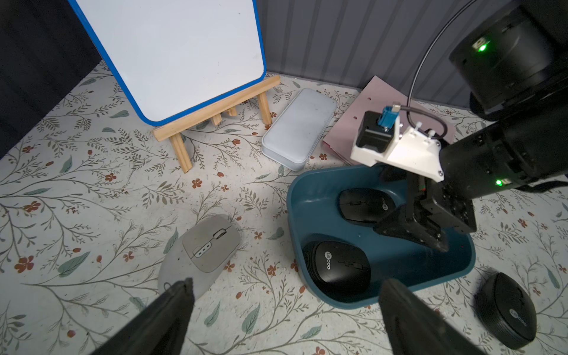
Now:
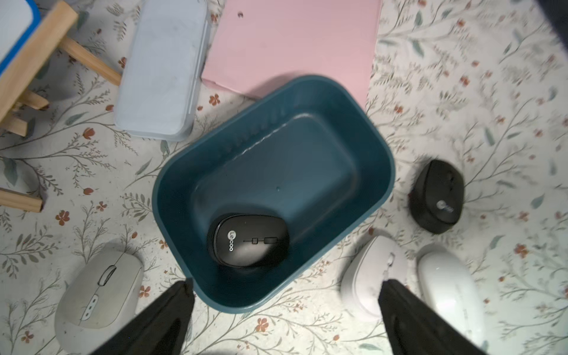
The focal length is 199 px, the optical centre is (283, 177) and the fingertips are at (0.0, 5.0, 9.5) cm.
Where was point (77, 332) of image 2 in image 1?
[186, 263]
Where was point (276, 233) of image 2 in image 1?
[363, 263]
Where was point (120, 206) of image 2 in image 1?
[237, 194]
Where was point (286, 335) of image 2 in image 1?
out of view
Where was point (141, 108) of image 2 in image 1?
[282, 140]
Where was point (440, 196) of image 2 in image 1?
[512, 305]
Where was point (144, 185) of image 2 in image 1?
[258, 187]
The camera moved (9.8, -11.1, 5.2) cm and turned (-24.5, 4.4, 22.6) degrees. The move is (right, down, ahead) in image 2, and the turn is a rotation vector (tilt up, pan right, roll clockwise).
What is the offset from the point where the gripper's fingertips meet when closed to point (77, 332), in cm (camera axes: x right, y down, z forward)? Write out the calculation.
Match in image 1: (186, 263)
Lens distortion: small
Corrected for the turn = (186, 263) rotated by (24.5, -4.4, -22.6) degrees = (201, 206)
Parallax in y = 206 - 332 = -126 px
Pixels from centre = 206 - 177 = 29 px
Depth = (focal length * move down - pixels from centre * move ahead) / parallax = (199 * (-11.1) - 29 * 5.2) / (-126) = (-2208.9 - 150.8) / (-126) = -2359.7 / (-126) = 18.7 cm
Right of the camera ~ -19.4 cm
Down from the camera ~ 13.7 cm
From the fingertips = (right, down, depth) - fingertips = (-19.4, 13.7, 18.7) - (0.0, 5.0, 9.5) = (-19.4, 8.7, 9.2) cm
Would closing now pinch that exact spot? no
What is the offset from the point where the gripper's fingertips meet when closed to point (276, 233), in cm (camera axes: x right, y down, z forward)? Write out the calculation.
Match in image 1: (363, 263)
Lens distortion: small
Corrected for the turn = (363, 263) rotated by (24.5, -4.4, -22.6) degrees = (351, 143)
Parallax in y = 143 - 233 = -90 px
Pixels from centre = 143 - 177 = -34 px
Depth = (focal length * move down - pixels from centre * move ahead) / parallax = (199 * (-11.1) - (-34) * 5.2) / (-90) = (-2208.9 - (-176.8)) / (-90) = -2032.1 / (-90) = 22.6 cm
Right of the camera ~ -0.7 cm
Down from the camera ~ 6.0 cm
From the fingertips = (right, down, depth) - fingertips = (-0.7, 6.0, 22.6) - (0.0, 5.0, 9.5) = (-0.7, 1.0, 13.1) cm
Would closing now pinch that exact spot? no
